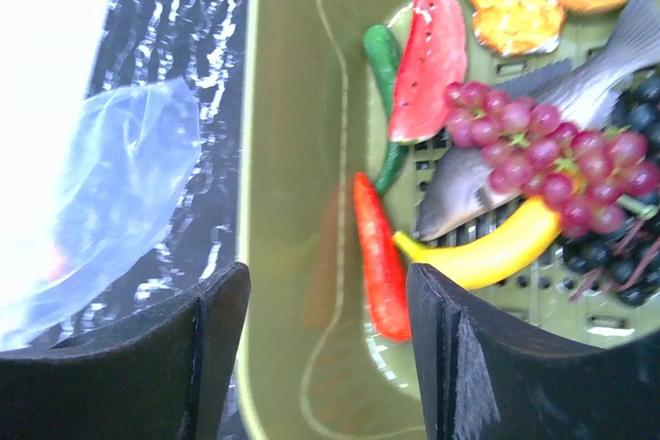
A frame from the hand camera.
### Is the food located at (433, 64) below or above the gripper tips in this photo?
The food located at (433, 64) appears above the gripper tips in the photo.

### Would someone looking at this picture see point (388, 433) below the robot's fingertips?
Yes.

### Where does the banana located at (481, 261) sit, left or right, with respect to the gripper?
The banana located at (481, 261)? right.

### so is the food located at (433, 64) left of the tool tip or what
no

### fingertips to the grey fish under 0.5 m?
yes

